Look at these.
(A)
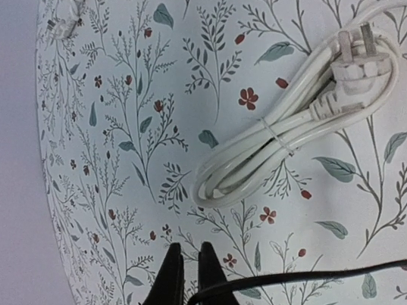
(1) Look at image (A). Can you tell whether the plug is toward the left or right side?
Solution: right
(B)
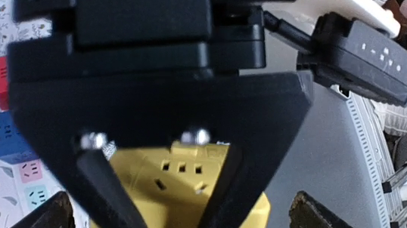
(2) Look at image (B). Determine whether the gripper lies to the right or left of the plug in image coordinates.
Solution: right
